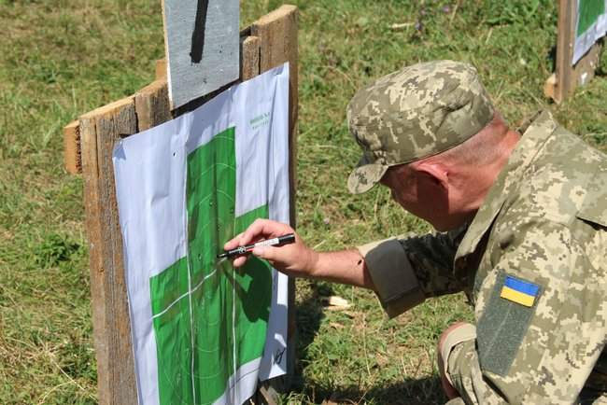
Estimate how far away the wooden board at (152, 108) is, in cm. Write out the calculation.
Edges: (148, 84), (155, 126)
True span ≈ 9.8 cm
Span in pixels = √((155 - 148)² + (126 - 84)²) = 43 px
Focal length ≈ 960 px
Distance = focal length · true span / span in pixels = 960 · 9.8 / 43 = 218.8 cm
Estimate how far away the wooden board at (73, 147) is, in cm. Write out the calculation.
Edges: (71, 121), (73, 174)
True span ≈ 11.3 cm
Span in pixels = √((73 - 71)² + (174 - 121)²) = 53 px
Distance = focal length · true span / span in pixels = 960 · 11.3 / 53 = 204.7 cm
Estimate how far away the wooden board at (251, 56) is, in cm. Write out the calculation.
Edges: (250, 36), (250, 78)
True span ≈ 12.3 cm
Span in pixels = 78 - 36 = 42 px
Distance = focal length · true span / span in pixels = 960 · 12.3 / 42 = 281.1 cm
